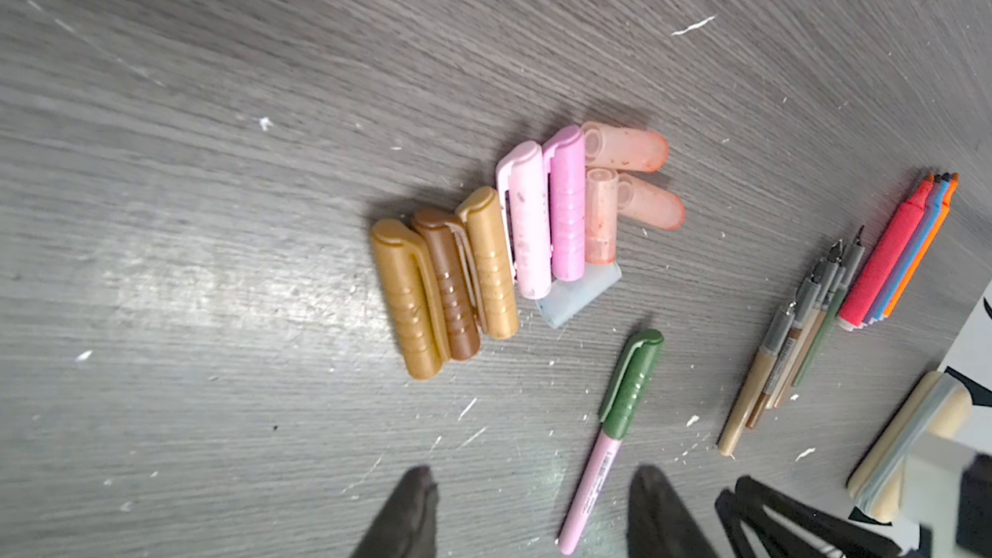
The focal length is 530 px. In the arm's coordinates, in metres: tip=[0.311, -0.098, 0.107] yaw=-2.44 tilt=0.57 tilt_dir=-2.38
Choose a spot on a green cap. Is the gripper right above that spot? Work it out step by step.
Green cap: at (643, 350)
Going straight down, the gripper lands at: (357, 253)
Offset right in the image ≈ 0.127 m
Offset up in the image ≈ -0.087 m
Image right, in the arm's axes = (cos(yaw), sin(yaw)) = (cos(-2.44), sin(-2.44)) = (-0.764, -0.645)
Image up, in the arm's axes = (-sin(yaw), cos(yaw)) = (0.645, -0.764)
Move = offset right × image right + offset up × image up = 0.127 × (-0.764, -0.645) + (-0.087) × (0.645, -0.764) = (-0.153, -0.015) m
New position = tip + move = (0.311, -0.098) + (-0.153, -0.015) = (0.158, -0.113) m
Length of the move = √((-0.153)² + (-0.015)²) = 0.154 m
Lined up (within 0.02 m)? 0.154 ≥ 0.02, so no
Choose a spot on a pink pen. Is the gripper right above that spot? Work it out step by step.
Pink pen: at (564, 151)
Going straight down, the gripper lands at: (357, 253)
Offset right in the image ≈ 0.072 m
Offset up in the image ≈ 0.023 m
Image right, in the arm's axes = (cos(yaw), sin(yaw)) = (cos(-2.44), sin(-2.44)) = (-0.764, -0.645)
Image up, in the arm's axes = (-sin(yaw), cos(yaw)) = (0.645, -0.764)
Move = offset right × image right + offset up × image up = 0.072 × (-0.764, -0.645) + 0.023 × (0.645, -0.764) = (-0.040, -0.064) m
New position = tip + move = (0.311, -0.098) + (-0.040, -0.064) = (0.271, -0.162) m
Length of the move = √((-0.040)² + (-0.064)²) = 0.075 m
Lined up (within 0.02 m)? 0.075 ≥ 0.02, so no
